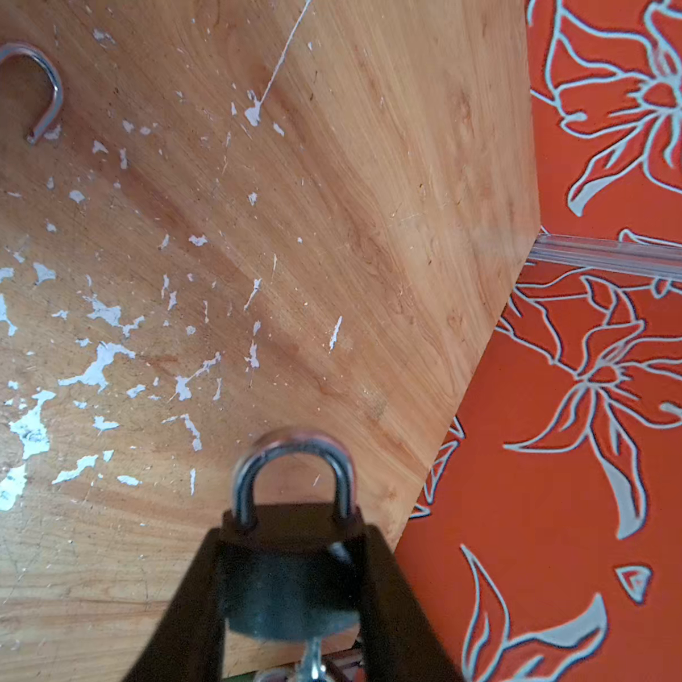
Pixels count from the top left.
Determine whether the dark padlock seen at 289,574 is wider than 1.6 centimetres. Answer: yes
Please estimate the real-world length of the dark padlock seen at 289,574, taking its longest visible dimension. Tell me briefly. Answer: Maybe 4.5 centimetres.
